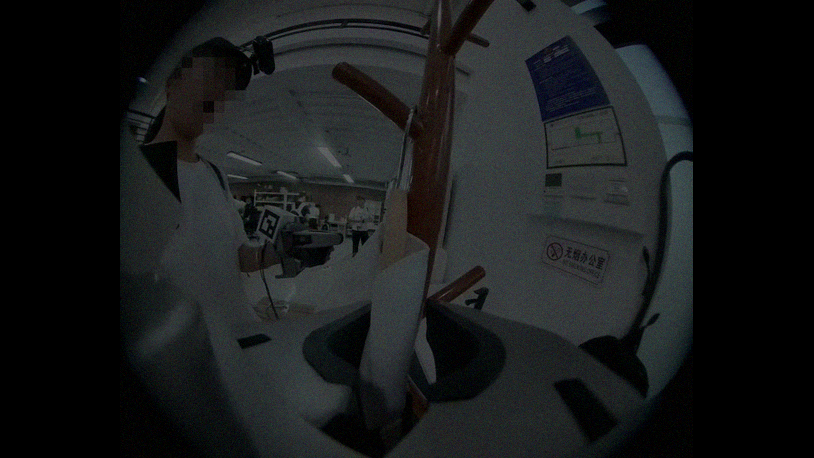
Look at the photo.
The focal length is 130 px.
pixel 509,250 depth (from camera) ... 54.3 centimetres
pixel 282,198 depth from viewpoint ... 379.2 centimetres
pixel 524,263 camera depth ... 46.1 centimetres
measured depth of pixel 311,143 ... 240.0 centimetres
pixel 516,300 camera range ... 46.2 centimetres
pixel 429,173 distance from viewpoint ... 10.1 centimetres
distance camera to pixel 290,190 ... 385.2 centimetres
